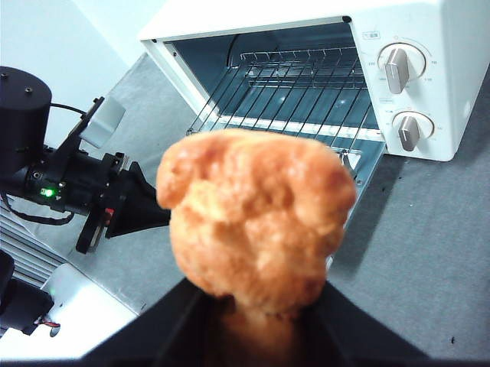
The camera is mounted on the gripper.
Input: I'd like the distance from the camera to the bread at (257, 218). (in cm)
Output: Approximately 8 cm.
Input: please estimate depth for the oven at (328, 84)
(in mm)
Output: Approximately 516 mm.
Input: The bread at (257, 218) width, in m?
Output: Approximately 0.04 m.
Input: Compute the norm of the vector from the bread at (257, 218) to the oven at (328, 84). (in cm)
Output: Approximately 48 cm.
